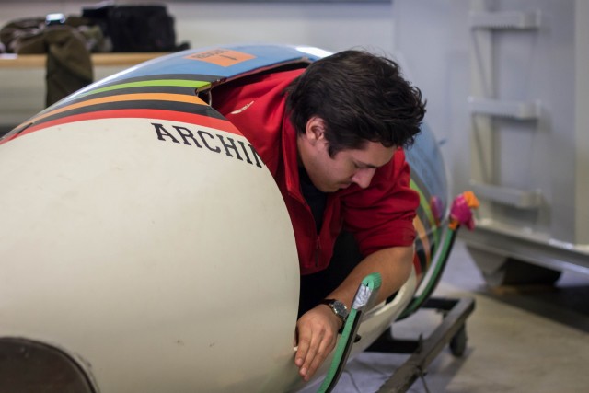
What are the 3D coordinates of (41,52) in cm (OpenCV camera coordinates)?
(-104, -59, 348)

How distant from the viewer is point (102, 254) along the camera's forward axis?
118 centimetres

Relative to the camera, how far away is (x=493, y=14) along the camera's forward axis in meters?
2.91

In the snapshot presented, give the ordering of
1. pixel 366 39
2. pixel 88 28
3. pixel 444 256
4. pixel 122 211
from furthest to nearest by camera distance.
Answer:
pixel 366 39
pixel 88 28
pixel 444 256
pixel 122 211

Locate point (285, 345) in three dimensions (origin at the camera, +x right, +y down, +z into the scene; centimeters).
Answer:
(-1, 25, 140)

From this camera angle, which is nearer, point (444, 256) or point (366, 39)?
point (444, 256)

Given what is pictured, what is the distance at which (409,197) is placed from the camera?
1.73 meters

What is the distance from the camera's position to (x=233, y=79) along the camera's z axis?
64.1 inches

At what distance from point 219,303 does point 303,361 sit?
24 centimetres

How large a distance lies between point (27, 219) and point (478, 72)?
2.18 meters

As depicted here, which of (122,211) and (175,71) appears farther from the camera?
(175,71)

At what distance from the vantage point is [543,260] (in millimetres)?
2832

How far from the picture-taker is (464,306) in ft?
8.41

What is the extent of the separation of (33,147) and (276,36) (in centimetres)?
317

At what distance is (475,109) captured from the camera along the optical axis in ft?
10.0

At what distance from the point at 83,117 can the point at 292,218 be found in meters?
0.42

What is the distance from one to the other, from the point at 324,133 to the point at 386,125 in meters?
0.11

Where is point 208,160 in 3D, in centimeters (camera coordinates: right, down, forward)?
(-13, -6, 133)

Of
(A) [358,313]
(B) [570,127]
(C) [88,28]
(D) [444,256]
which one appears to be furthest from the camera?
(C) [88,28]

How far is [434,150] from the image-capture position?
7.46 ft

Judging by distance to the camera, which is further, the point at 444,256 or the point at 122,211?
the point at 444,256

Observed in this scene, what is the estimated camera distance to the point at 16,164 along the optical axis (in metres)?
1.29

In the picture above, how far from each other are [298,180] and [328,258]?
237mm
